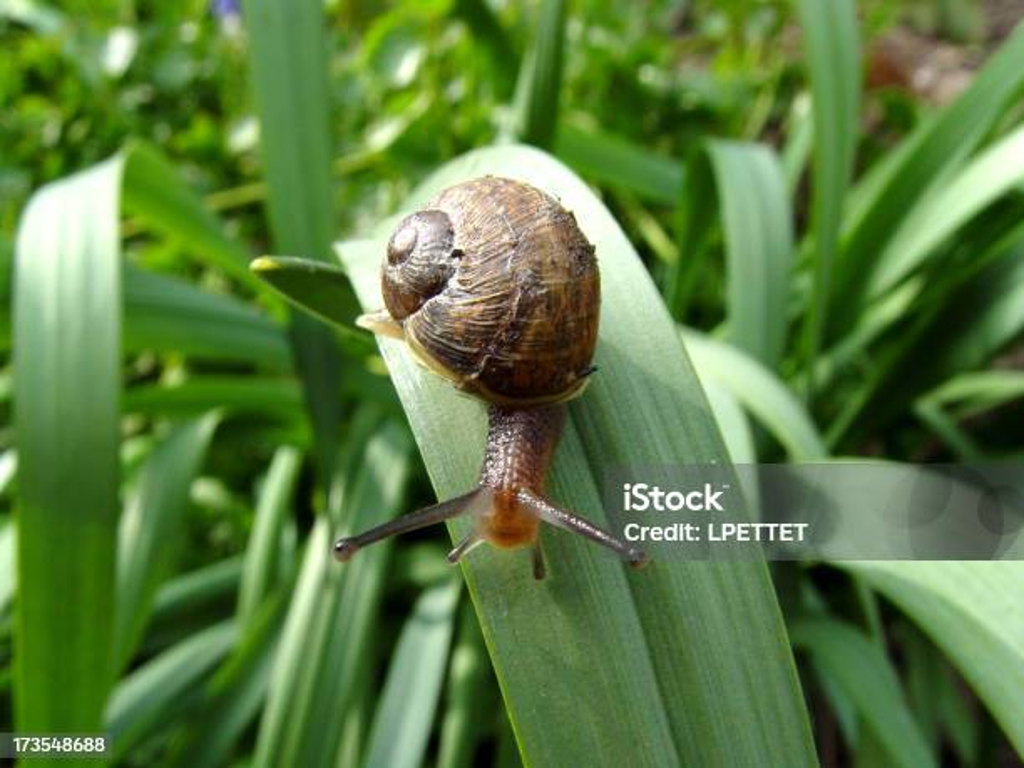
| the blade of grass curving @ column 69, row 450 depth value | 20 centimetres |
